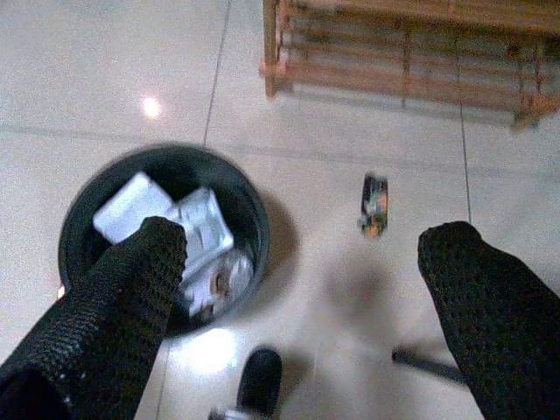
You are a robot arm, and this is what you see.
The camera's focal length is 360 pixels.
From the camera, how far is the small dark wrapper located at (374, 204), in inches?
26.1
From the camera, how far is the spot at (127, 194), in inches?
18.6
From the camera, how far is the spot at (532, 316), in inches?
2.5
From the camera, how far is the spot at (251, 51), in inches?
30.6
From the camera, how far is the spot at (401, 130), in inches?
28.6
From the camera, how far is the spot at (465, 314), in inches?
2.9
